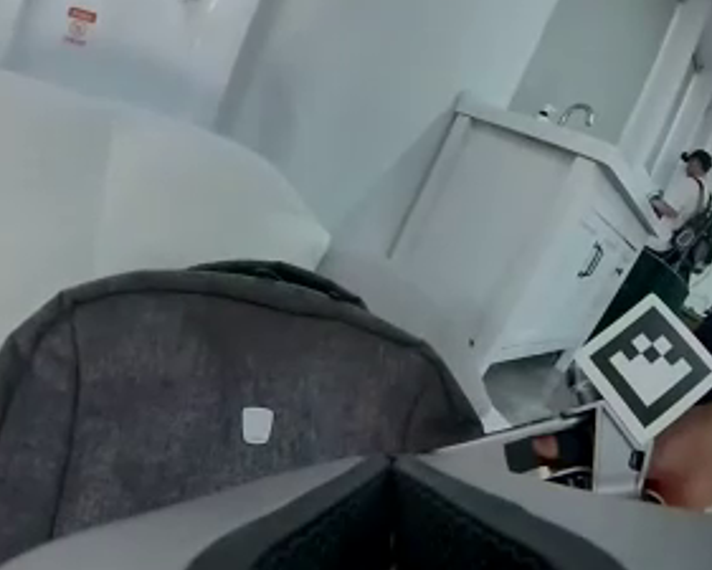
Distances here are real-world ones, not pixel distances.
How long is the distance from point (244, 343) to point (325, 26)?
2.665 feet

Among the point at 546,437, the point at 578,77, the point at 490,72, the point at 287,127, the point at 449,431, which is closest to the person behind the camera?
the point at 546,437

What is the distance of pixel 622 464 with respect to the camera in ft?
0.558

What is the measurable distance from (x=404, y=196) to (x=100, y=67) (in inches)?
35.54

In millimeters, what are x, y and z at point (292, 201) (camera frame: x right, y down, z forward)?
(-70, -91, 408)

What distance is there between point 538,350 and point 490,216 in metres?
0.549

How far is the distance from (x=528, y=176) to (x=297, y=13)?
683 millimetres

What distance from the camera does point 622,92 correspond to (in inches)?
71.75

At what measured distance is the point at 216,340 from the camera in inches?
8.95

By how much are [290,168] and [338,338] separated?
741mm

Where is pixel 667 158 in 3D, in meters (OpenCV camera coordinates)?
(2.773, -1.127, 2.690)

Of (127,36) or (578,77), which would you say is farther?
(578,77)

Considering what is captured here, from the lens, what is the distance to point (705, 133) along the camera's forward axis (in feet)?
9.566

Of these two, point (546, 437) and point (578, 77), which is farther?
point (578, 77)

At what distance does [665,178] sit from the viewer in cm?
271.4

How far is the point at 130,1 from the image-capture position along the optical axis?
362 mm

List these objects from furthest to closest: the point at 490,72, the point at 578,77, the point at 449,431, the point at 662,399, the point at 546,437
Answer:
the point at 578,77 → the point at 490,72 → the point at 449,431 → the point at 546,437 → the point at 662,399

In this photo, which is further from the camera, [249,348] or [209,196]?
[209,196]

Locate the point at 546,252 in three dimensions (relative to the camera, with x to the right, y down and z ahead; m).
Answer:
(0.471, -0.081, 0.877)

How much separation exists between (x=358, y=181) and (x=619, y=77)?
1874mm

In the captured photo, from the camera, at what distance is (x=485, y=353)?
998mm

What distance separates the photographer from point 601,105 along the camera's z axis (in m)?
1.736

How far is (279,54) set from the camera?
74.8 centimetres
